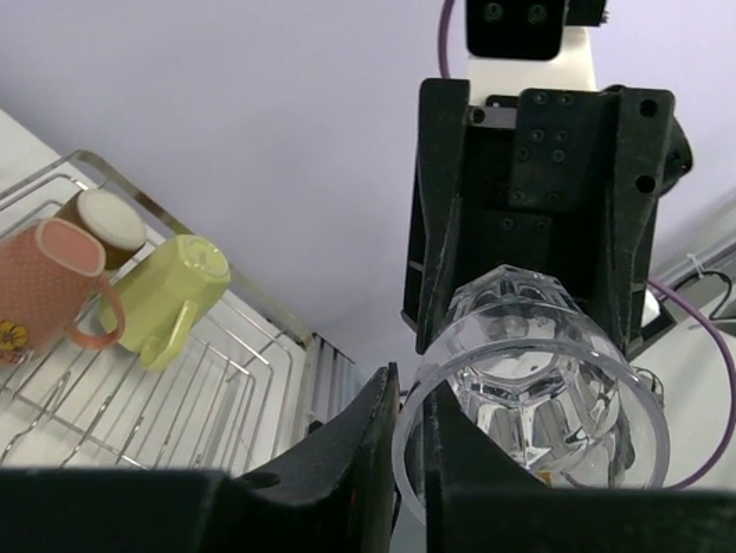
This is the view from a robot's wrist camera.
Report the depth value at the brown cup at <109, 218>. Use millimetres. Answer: Somewhere near 484 mm.
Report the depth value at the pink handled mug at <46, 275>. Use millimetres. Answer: Somewhere near 382 mm.
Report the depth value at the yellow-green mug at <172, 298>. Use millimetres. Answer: Somewhere near 501 mm.
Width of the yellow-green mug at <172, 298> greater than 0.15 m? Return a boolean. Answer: False
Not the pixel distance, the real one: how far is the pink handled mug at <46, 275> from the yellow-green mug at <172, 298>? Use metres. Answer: I'd say 0.125 m.
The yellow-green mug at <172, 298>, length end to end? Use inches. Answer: It's about 5.0 in long.
